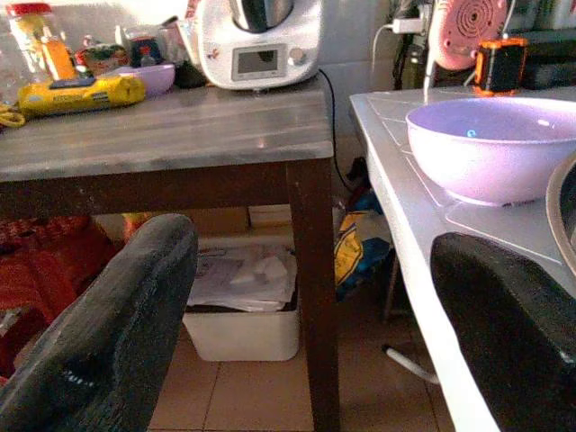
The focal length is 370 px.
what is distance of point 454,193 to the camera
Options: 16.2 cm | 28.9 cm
28.9 cm
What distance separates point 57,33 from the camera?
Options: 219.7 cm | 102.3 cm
102.3 cm
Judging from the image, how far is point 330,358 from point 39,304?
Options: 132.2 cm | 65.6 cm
65.6 cm
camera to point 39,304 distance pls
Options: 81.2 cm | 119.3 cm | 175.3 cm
81.2 cm
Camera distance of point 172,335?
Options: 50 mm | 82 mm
82 mm
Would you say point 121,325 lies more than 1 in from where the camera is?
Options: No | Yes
Yes
